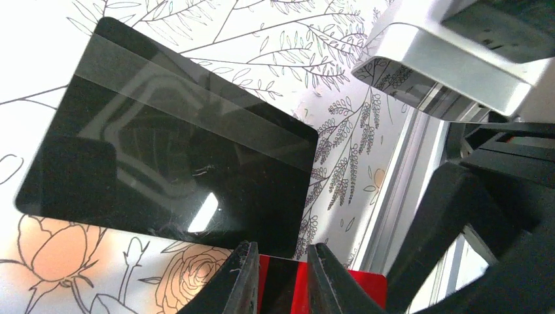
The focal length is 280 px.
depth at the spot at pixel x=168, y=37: 8.6 centimeters.
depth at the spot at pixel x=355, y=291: 6.1 centimeters.
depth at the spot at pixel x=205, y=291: 6.1 centimeters.
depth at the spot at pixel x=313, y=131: 12.2 centimeters.
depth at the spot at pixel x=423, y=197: 11.6 centimeters.
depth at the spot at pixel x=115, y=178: 7.5 centimeters.
